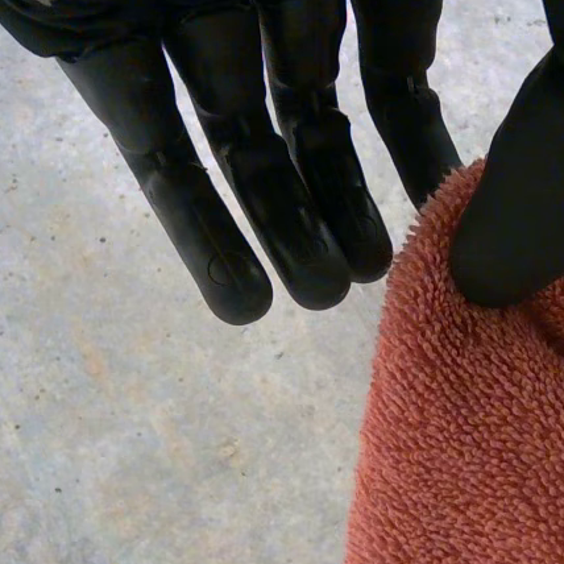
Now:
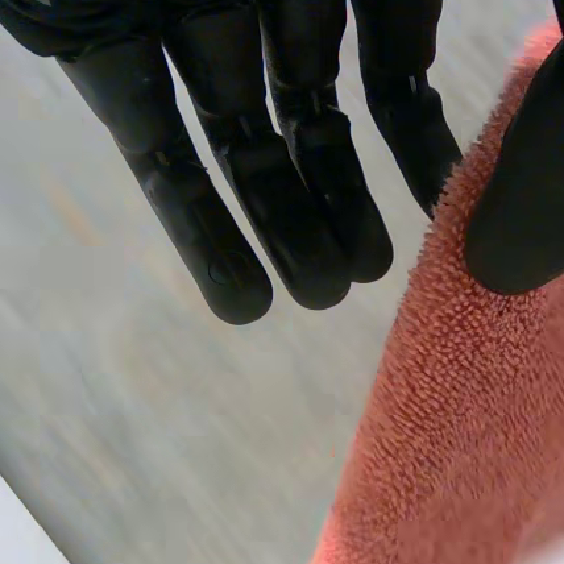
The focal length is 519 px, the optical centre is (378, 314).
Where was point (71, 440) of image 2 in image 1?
[37, 563]
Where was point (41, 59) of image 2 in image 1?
[102, 223]
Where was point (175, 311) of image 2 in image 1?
[160, 461]
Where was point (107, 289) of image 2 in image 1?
[106, 430]
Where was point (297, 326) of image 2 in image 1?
[261, 494]
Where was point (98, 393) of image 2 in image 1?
[73, 523]
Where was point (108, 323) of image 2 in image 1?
[99, 461]
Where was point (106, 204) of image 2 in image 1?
[123, 356]
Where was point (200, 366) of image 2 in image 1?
[170, 515]
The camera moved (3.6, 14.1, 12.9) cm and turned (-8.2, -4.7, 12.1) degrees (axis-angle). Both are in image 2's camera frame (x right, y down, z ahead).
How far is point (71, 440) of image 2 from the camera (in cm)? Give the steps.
In image 1: (37, 563)
Lens distortion: small
Without the rotation = (37, 563) rotated by (8.2, 4.7, -12.1) degrees = (158, 523)
Disparity in x = 158 − 71 = 87 px
Pixels from centre = 158 − 378 = -220 px
Depth = (focal length × move right − pixels from centre × move ahead) ÷ disparity = (519 × 3.6 − (-220) × 12.9) ÷ 87 = (1868.4 − (-2838)) ÷ 87 = 4706.4 ÷ 87 = 54.1 cm
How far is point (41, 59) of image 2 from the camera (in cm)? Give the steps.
In image 1: (102, 223)
Lens distortion: small
Without the rotation = (102, 223) rotated by (8.2, 4.7, -12.1) degrees = (127, 206)
Disparity in y = 206 − 59 = 147 px
Pixels from centre = 206 − 314 = -108 px
Depth = (focal length × move down − pixels from centre × move ahead) ÷ disparity = (519 × 14.1 − (-108) × 12.9) ÷ 147 = (7317.9 − (-1393.2)) ÷ 147 = 8711.1 ÷ 147 = 59.3 cm
